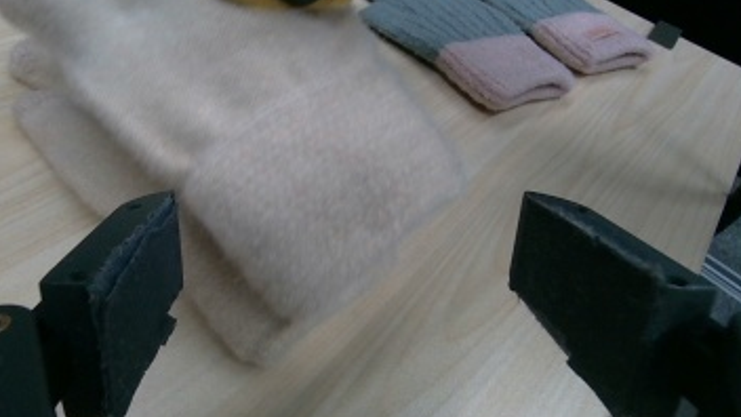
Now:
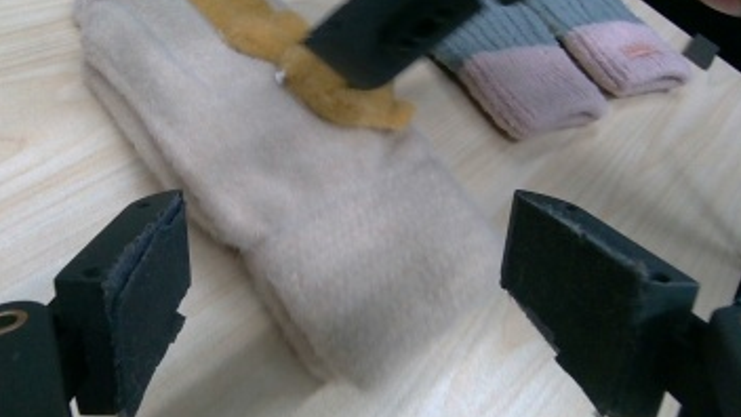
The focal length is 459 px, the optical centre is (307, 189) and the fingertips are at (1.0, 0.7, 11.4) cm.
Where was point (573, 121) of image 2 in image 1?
[544, 92]
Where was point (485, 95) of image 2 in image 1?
[460, 76]
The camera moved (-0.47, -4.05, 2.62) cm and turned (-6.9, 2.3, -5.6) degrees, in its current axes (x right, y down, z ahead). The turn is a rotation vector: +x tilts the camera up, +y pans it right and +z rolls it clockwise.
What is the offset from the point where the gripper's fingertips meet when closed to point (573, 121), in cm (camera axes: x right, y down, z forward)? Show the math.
In image 1: (544, 92)
Lens distortion: small
Without the rotation = (544, 92) rotated by (6.9, -2.3, 5.6) degrees = (539, 59)
Disparity in y = 59 − 121 = -62 px
Pixels from centre = 59 − 189 = -130 px
Depth = (focal length × move down − pixels from centre × move ahead) / disparity = (459 × (-4.05) − (-130) × 2.62) / (-62) = (-1858.95 − (-340.6)) / (-62) = -1518.35 / (-62) = 24.5 cm
Right of the camera = (x − centre x) × depth / focal length = (573 − 307) × 24.5 / 459 = 14.2 cm
Down from the camera = (y − centre y) × depth / focal length = (121 − 189) × 24.5 / 459 = -3.6 cm
Offset = (right, down, depth) − fingertips = (14.2, -3.6, 24.5) − (1.0, 0.7, 11.4) = (13.2, -4.3, 13.1) cm
Would the fingertips close on that exact spot? no
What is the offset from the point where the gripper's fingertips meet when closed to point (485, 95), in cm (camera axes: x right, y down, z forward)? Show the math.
In image 1: (460, 76)
Lens distortion: small
Without the rotation = (460, 76) rotated by (6.9, -2.3, 5.6) degrees = (458, 33)
Disparity in y = 33 − 95 = -62 px
Pixels from centre = 33 − 189 = -156 px
Depth = (focal length × move down − pixels from centre × move ahead) / disparity = (459 × (-4.05) − (-156) × 2.62) / (-62) = (-1858.95 − (-408.72)) / (-62) = -1450.23 / (-62) = 23.4 cm
Right of the camera = (x − centre x) × depth / focal length = (485 − 307) × 23.4 / 459 = 9.1 cm
Down from the camera = (y − centre y) × depth / focal length = (95 − 189) × 23.4 / 459 = -4.8 cm
Offset = (right, down, depth) − fingertips = (9.1, -4.8, 23.4) − (1.0, 0.7, 11.4) = (8.1, -5.5, 12.0) cm
Would the fingertips close on that exact spot? no
